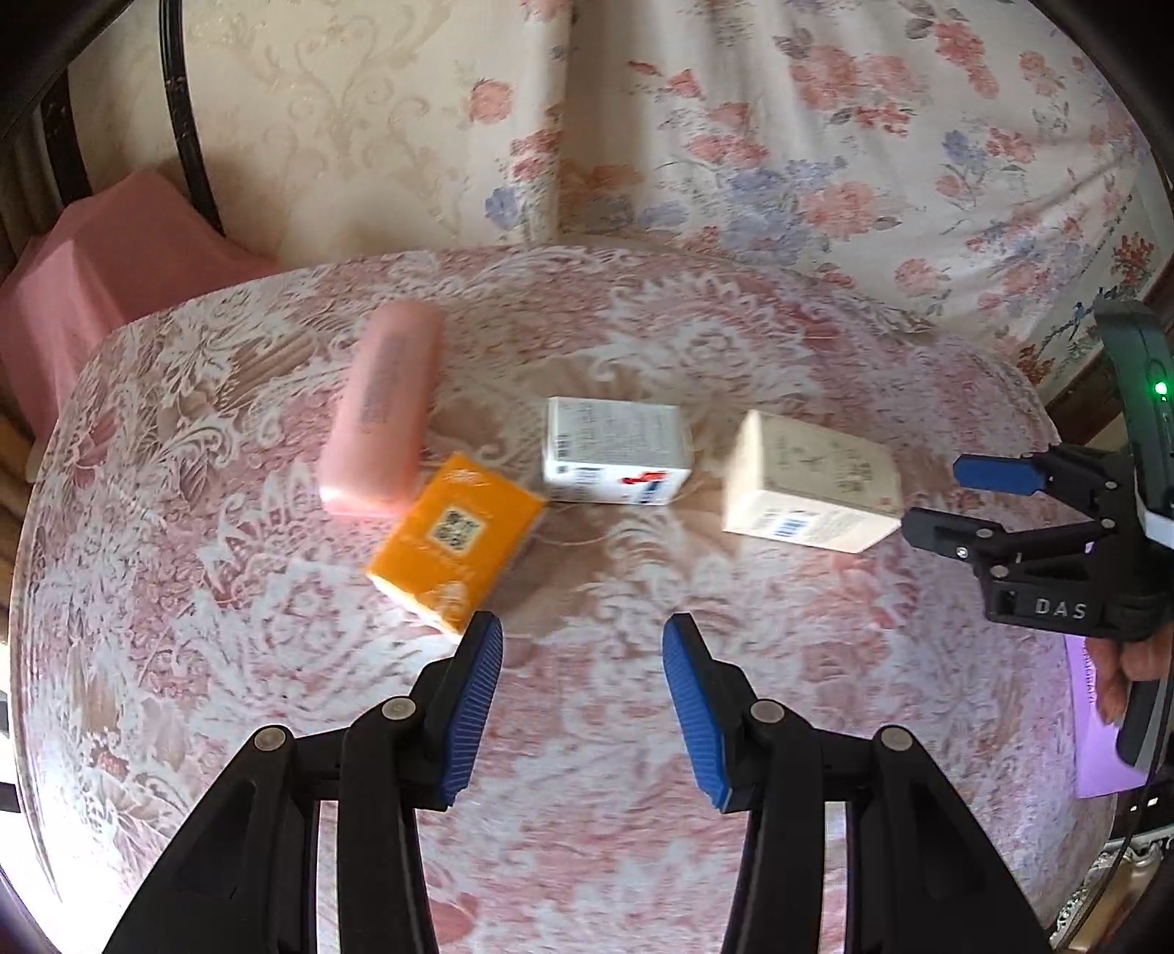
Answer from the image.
Q: open gripper how much for the white barcoded medicine box located at (609, 452)? Use centimetres.
A: Approximately 7.1 centimetres.
